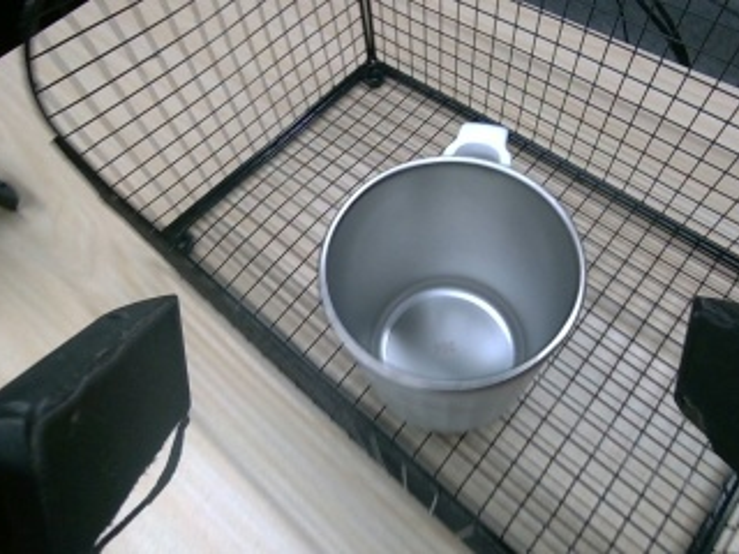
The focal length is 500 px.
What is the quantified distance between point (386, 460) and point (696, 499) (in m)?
0.141

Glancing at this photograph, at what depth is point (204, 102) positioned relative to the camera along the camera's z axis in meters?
0.373

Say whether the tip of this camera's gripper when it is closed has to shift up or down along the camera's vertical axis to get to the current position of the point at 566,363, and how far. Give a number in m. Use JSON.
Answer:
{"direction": "down", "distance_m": 0.036}

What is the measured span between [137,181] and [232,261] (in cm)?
10.3

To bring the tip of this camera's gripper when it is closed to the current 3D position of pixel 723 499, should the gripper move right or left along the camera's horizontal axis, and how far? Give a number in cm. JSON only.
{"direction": "right", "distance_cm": 14.6}

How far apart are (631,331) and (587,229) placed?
0.210 feet

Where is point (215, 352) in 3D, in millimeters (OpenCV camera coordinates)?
(-85, 41, 279)

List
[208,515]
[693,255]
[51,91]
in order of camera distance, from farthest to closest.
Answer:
[51,91] > [693,255] > [208,515]

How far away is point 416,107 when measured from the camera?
0.347 metres

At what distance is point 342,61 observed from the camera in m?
0.377

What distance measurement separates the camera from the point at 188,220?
31.6 cm

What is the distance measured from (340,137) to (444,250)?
14.4 cm

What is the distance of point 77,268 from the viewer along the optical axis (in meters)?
0.316

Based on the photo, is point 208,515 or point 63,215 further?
point 63,215

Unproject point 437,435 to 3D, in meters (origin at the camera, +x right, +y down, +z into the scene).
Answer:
(0.033, 0.077, 0.243)

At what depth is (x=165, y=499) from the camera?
0.808 feet

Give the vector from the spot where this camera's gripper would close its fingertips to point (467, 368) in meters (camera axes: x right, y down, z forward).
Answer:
(0.035, 0.035, 0.127)

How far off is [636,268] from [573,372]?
0.072 m

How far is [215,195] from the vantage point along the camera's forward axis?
324 millimetres

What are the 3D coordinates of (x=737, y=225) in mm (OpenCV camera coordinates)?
(210, -30, 278)

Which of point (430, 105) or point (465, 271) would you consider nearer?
point (465, 271)

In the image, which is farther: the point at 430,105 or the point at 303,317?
the point at 430,105

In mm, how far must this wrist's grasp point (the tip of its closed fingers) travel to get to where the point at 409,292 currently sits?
137

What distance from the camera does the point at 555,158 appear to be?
31.1 cm

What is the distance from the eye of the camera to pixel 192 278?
0.979ft

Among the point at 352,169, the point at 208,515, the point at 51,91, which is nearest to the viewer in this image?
the point at 208,515

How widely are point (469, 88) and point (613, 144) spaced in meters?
0.101
